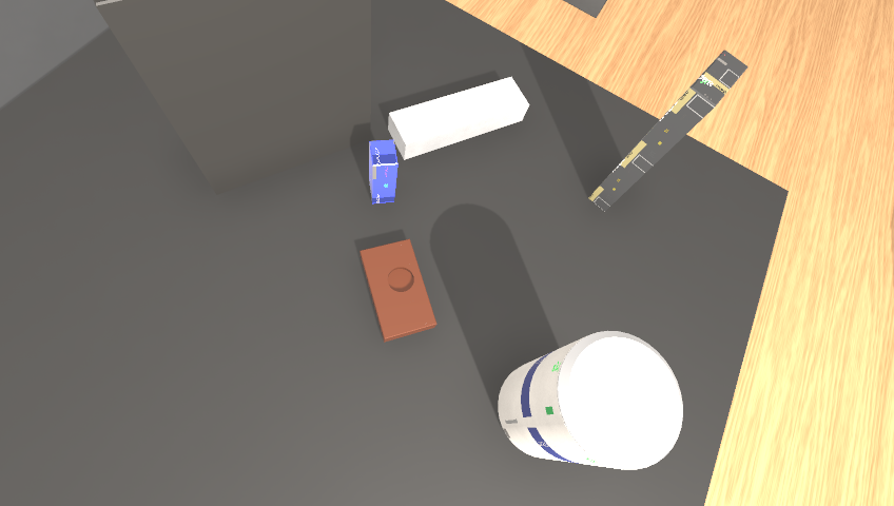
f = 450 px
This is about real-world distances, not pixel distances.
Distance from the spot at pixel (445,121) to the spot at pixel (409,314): 16.9 centimetres
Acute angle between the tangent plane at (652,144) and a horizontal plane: 90 degrees
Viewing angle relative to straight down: 23 degrees
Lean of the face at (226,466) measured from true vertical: 90 degrees
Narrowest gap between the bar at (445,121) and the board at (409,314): 8.0 centimetres
